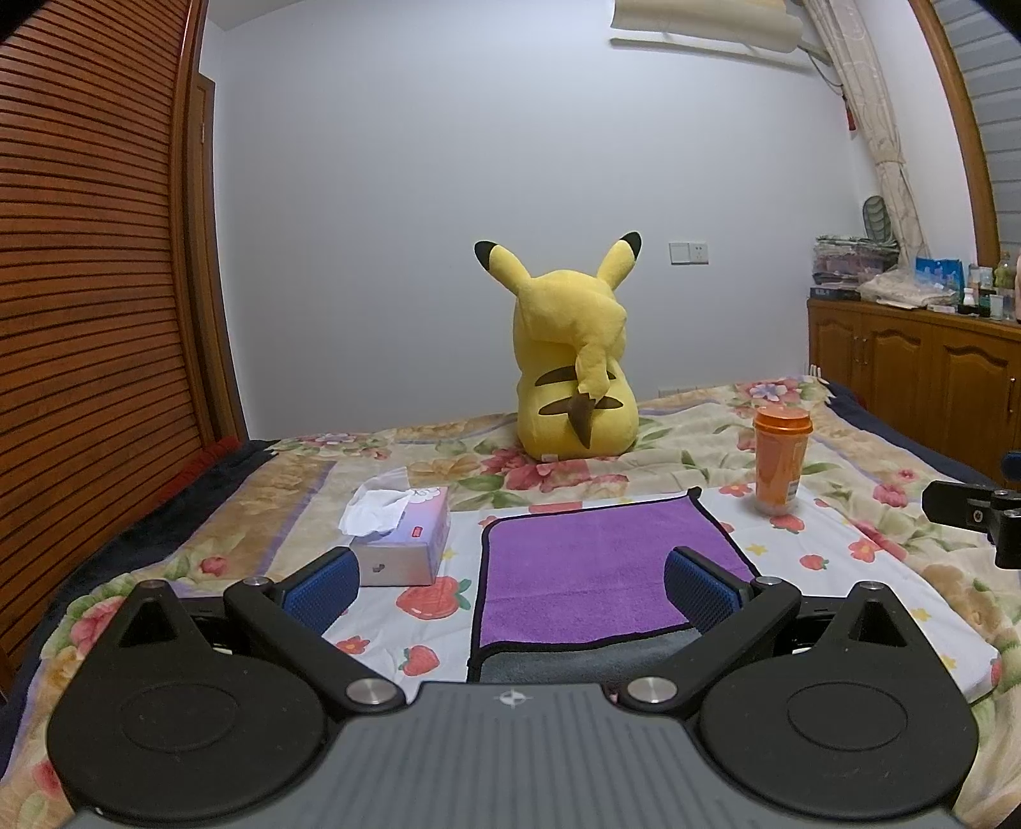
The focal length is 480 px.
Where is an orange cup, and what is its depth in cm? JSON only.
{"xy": [782, 430], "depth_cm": 53.3}
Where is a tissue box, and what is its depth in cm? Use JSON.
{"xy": [402, 557], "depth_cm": 50.0}
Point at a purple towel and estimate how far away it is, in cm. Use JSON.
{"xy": [579, 577], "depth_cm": 49.6}
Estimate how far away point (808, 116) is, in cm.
153.6
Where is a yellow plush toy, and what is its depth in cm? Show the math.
Pixel: (575, 401)
Opposite edges: (559, 270), (570, 458)
Apparent span = sqrt((570 - 559)^2 + (458 - 270)^2) = 188 px
Real span ≈ 36.2 cm
Depth = focal length * real span / apparent span = 480 * 36.2 / 188 = 92.4 cm
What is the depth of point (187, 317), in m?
0.819
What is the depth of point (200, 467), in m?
0.828
